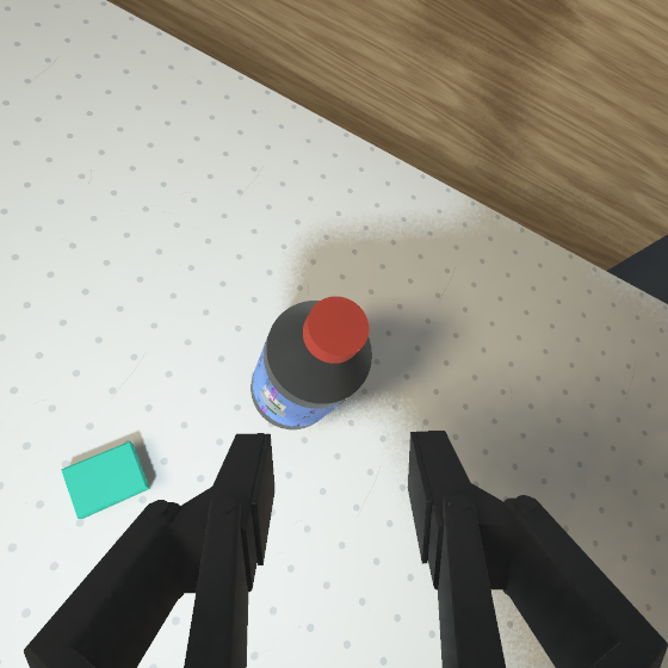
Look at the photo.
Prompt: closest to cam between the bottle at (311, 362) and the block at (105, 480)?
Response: Checking the bottle at (311, 362) against the block at (105, 480), the one with less depth is the bottle.

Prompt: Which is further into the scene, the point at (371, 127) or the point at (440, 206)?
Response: Ranking the point at (371, 127) and the point at (440, 206) by depth, the farther comes out as the point at (371, 127).

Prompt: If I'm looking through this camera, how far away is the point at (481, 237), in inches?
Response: The distance from the camera to the point at (481, 237) is 17.6 inches.

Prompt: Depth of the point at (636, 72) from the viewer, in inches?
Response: The distance from the camera to the point at (636, 72) is 22.8 inches.

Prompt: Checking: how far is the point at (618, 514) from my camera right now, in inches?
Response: The camera sees the point at (618, 514) at a depth of 15.4 inches.

